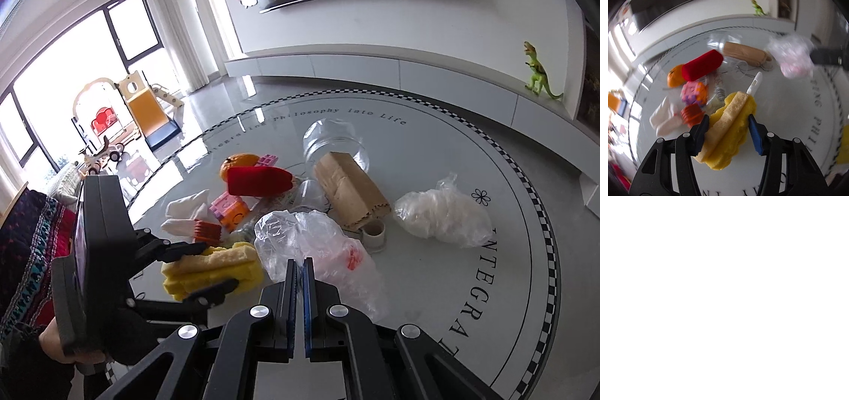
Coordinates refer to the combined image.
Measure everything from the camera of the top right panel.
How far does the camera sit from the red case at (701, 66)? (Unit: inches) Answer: 6.4 inches.
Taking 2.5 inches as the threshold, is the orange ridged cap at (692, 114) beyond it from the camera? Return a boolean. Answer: True
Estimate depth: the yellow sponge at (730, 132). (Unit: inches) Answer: 3.9 inches.
